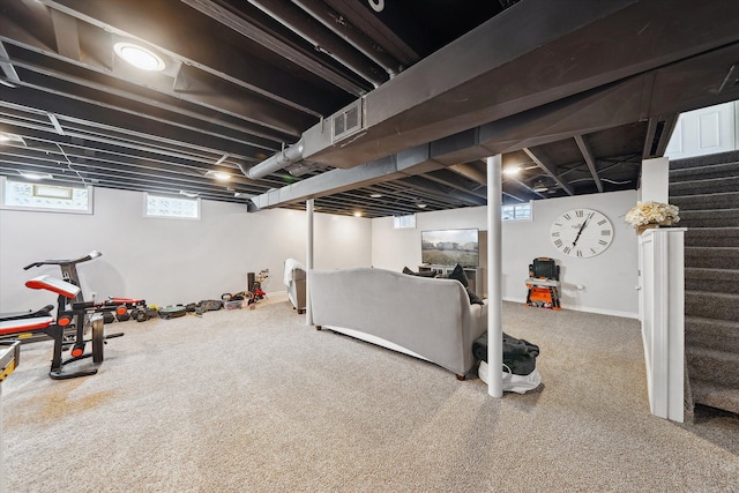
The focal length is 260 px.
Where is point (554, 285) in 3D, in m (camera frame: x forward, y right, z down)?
(5.01, 3.54, 0.75)

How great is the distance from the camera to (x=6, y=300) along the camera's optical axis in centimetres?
396

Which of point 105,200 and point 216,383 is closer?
point 216,383

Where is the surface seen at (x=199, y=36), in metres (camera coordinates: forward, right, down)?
(1.44, -0.93, -1.15)

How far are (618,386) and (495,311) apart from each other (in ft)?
4.38

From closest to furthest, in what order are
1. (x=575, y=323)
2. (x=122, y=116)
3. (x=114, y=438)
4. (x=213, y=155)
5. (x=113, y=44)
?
(x=113, y=44) → (x=114, y=438) → (x=122, y=116) → (x=213, y=155) → (x=575, y=323)

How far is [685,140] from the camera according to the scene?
415cm

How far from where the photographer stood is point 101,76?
5.60ft

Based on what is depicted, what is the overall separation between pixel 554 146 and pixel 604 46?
2.46m

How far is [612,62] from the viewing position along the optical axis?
1028mm

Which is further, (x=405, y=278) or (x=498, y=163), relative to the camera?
(x=405, y=278)

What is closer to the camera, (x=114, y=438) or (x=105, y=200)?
(x=114, y=438)

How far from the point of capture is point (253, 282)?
20.1 ft

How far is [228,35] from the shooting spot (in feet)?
4.94

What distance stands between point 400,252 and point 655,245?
20.7 feet

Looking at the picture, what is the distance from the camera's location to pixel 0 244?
3.91 meters

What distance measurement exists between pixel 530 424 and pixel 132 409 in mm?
3027

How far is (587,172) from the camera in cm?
397

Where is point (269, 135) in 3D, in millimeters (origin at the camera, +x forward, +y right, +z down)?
(2490, -949, -1053)

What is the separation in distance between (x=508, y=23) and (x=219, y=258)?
6.37 meters

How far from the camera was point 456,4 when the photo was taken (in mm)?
1288

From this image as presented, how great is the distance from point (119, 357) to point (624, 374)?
5352 mm

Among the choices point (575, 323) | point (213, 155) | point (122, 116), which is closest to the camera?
point (122, 116)
